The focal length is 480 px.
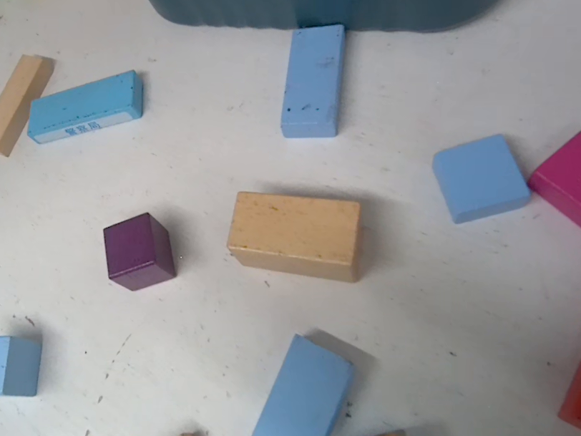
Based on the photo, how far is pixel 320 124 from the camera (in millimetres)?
276

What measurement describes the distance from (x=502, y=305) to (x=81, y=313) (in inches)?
8.51

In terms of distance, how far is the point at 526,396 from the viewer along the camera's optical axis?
233mm

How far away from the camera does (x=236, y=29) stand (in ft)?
1.066

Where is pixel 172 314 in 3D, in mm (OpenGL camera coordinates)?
(-67, -51, -265)

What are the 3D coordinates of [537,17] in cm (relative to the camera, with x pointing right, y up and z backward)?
(11.9, 9.6, -29.1)

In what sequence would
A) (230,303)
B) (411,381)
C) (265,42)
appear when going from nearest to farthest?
(411,381) < (230,303) < (265,42)

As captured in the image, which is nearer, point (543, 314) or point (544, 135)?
point (543, 314)

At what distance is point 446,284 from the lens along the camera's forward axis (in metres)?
0.252

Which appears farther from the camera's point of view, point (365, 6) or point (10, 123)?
point (10, 123)

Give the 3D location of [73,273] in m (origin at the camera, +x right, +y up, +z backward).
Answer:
(-0.137, -0.033, -0.282)

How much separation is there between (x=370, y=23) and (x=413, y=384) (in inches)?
7.05

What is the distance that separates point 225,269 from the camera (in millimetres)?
269

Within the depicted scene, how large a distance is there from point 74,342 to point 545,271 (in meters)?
0.239

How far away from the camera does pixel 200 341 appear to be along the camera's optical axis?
0.258 metres

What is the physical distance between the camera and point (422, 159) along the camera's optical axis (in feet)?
0.900

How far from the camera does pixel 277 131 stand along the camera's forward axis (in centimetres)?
29.4

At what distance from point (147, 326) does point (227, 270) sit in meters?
0.054

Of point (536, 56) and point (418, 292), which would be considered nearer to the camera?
point (418, 292)

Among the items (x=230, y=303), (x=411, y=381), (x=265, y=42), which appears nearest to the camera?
(x=411, y=381)

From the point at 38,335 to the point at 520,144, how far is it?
278 mm

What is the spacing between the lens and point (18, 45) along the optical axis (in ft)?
1.189
